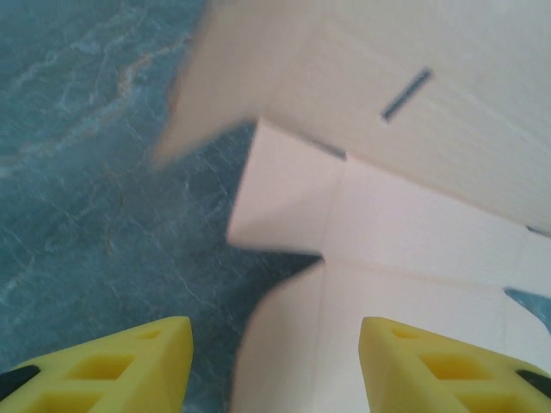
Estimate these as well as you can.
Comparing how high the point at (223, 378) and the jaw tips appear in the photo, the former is lower.
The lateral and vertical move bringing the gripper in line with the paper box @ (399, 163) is 4.9 centimeters to the right and 2.8 centimeters up.
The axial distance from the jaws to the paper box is 6.2 centimeters.
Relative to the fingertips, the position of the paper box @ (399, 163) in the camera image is higher.
